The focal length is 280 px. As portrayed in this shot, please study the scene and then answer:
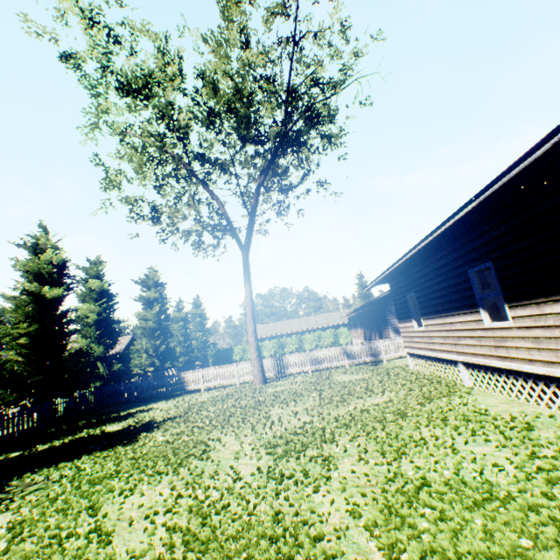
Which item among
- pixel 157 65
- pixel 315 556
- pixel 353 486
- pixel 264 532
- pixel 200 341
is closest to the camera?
pixel 315 556

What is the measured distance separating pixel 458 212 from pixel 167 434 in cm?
1060

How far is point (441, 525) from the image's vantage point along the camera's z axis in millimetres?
3219

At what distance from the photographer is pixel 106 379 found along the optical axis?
896 inches

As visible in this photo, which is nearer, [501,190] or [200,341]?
[501,190]

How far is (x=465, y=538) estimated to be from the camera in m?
3.00

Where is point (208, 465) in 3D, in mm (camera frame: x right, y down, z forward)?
(-1610, 4177, 6320)

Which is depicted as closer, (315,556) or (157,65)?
(315,556)

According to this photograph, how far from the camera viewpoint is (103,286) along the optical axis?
80.3ft

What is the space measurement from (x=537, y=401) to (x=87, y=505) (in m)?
9.96

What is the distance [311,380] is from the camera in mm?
15070

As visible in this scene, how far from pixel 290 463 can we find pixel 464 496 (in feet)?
10.2

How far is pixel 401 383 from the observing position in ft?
36.1

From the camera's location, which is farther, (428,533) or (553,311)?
(553,311)

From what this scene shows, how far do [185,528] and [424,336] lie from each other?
1050 cm

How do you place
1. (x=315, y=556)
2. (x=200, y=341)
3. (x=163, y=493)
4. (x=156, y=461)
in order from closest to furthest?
(x=315, y=556) < (x=163, y=493) < (x=156, y=461) < (x=200, y=341)

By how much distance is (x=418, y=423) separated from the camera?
638cm

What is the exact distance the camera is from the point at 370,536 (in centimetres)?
327

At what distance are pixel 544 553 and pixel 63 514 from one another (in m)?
7.09

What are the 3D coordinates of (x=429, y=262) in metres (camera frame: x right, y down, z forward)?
(5.32, -0.61, 9.98)

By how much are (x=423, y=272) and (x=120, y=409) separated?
17779 mm

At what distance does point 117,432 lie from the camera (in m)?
10.9

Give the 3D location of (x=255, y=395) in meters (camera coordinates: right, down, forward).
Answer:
(-1.16, 5.57, 13.46)
